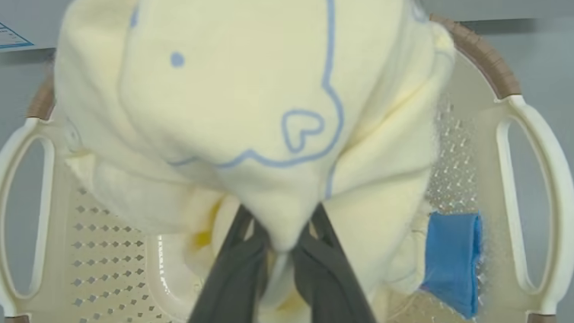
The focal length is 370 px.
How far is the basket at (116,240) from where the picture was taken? I'd estimate 27.6 centimeters.
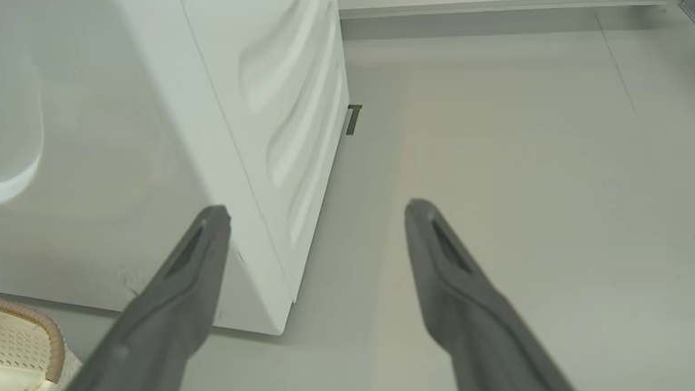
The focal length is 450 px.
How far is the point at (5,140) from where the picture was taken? I'd estimate 32.5 centimeters.
